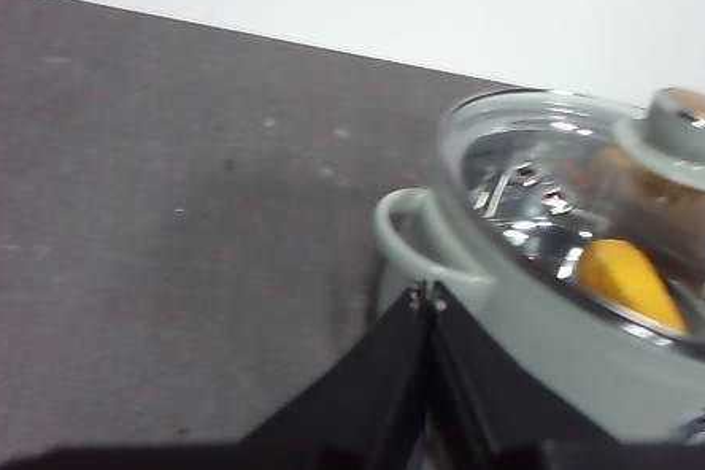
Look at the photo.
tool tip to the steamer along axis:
5.5 in
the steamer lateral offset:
right: 1.9 in
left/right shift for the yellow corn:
right: 4.6 in
